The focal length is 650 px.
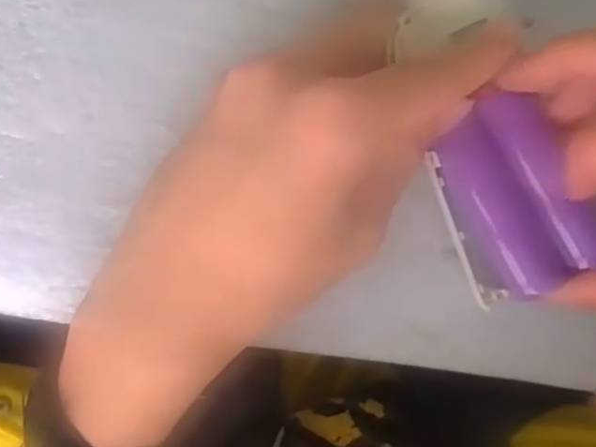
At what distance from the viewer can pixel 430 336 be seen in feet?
0.846

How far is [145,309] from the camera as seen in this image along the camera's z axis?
0.192m

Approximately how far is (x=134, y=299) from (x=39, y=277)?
6.6 cm

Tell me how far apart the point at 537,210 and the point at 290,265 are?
0.313 feet

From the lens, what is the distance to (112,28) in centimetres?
24.0

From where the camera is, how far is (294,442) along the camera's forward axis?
347 mm

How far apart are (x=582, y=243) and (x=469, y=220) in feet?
0.112

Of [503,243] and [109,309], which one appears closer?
[109,309]

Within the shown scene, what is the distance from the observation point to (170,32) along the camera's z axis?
24.5 centimetres

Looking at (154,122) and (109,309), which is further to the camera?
(154,122)

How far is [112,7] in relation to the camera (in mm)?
239

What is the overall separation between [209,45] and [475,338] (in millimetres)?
149

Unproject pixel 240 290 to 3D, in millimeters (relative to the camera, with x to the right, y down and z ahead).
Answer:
(-17, 19, 184)

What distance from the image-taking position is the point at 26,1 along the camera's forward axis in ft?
0.759

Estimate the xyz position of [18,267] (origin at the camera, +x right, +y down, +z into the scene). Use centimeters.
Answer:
(-10.9, 1.7, 23.6)

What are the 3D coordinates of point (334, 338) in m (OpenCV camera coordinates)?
(0.012, 0.044, 0.251)

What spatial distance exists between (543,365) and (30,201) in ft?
0.682

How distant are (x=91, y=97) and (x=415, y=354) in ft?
0.517

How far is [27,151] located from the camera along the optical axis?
0.771 ft

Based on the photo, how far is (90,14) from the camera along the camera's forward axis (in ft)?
0.779

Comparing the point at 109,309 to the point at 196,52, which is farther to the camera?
the point at 196,52
